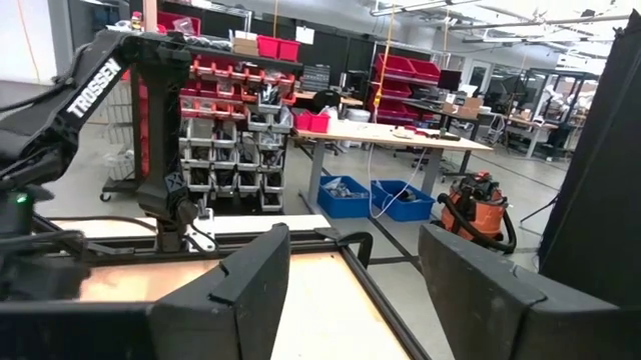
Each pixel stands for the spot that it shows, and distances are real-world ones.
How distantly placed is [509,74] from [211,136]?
5143 mm

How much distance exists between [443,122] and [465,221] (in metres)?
1.90

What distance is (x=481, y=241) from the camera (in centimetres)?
252.9

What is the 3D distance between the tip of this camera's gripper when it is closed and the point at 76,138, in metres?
0.42

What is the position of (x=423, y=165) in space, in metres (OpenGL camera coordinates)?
(1.313, 0.207, -4.176)

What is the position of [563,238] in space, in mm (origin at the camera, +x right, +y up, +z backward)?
(1650, -390, -2178)

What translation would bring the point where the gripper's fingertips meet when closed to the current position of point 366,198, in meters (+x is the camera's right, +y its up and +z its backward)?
(0.373, -0.129, -2.689)

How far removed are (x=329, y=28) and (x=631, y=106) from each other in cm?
366.0

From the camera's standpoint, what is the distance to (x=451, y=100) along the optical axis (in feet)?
13.17

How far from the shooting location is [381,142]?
2.45 metres

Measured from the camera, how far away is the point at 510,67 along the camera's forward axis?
5.24 metres

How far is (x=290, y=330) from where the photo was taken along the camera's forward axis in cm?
51.6

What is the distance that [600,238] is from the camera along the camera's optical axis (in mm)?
1882

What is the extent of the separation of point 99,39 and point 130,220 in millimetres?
448

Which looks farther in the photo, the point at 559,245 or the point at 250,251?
the point at 559,245

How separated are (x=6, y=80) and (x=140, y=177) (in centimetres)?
393.7

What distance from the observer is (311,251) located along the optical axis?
733 mm

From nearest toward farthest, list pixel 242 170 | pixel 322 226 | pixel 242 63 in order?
pixel 322 226 → pixel 242 63 → pixel 242 170

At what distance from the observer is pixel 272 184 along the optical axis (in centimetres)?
238.3

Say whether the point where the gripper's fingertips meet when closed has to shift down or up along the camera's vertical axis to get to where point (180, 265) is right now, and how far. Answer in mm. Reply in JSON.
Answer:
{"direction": "down", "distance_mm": 145}

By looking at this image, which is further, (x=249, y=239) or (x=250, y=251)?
(x=249, y=239)

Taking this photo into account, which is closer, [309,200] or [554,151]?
[309,200]

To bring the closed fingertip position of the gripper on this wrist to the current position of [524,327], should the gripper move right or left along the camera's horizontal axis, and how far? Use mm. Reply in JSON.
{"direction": "right", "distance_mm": 26}

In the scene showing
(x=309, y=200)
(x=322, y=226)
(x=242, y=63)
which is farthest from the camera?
(x=309, y=200)

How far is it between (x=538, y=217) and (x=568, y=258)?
146.1 centimetres

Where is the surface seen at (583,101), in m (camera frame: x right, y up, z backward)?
(4.157, 1.272, -5.063)

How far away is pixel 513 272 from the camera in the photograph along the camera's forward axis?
0.07 m
